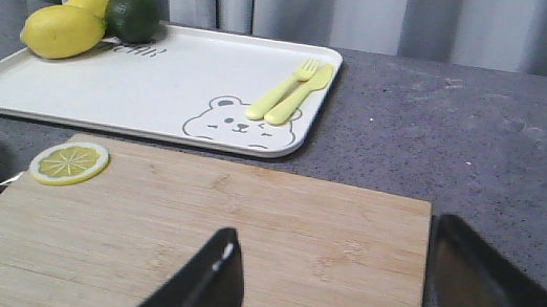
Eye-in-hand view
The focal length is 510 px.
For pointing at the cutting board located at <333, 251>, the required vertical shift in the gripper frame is down.
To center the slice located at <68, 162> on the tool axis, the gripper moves 0.223 m to the left and 0.114 m down.
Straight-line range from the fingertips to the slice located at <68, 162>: 0.383 m.
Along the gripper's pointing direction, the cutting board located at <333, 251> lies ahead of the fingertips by 0.209 m.
